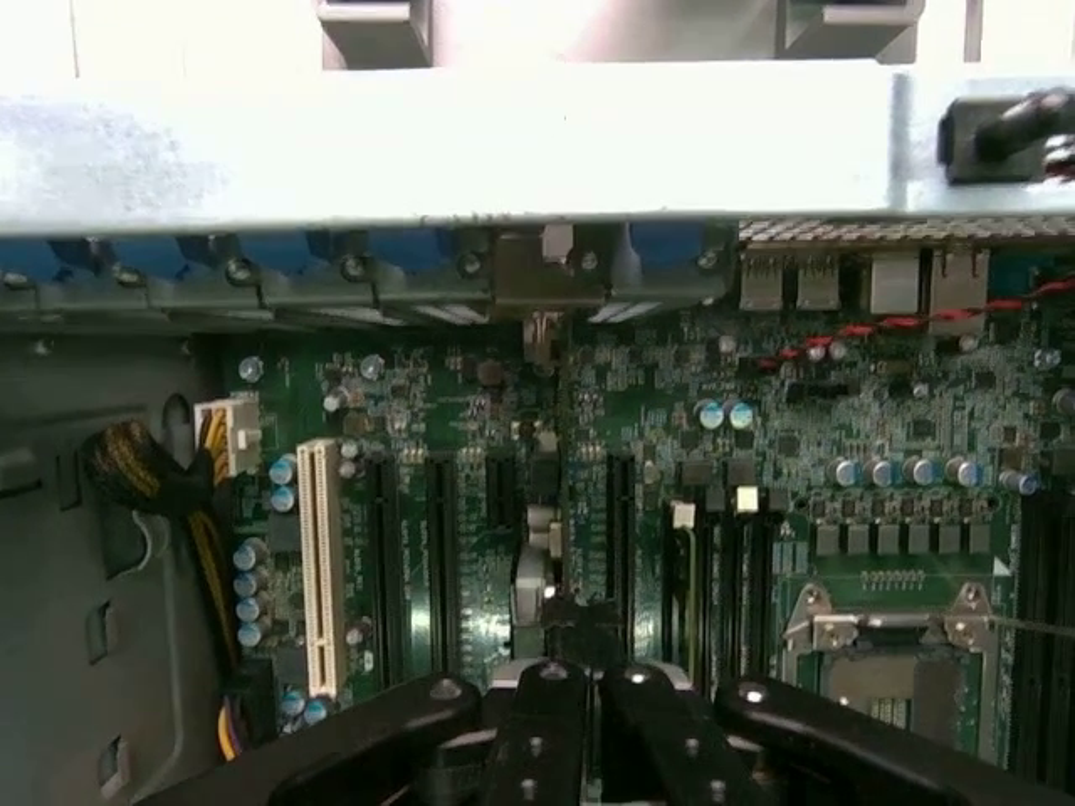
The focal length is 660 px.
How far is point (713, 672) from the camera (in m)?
0.231
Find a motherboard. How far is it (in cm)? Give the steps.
Location: (778, 477)
Edge pixels: (234, 507), (1023, 507)
Apparent span = 1023 - 234 = 789 px
True span ≈ 27.4 cm
Distance = focal length * true span / apparent span = 660 * 27.4 / 789 = 22.9 cm
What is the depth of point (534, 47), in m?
0.230
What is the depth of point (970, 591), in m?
0.228
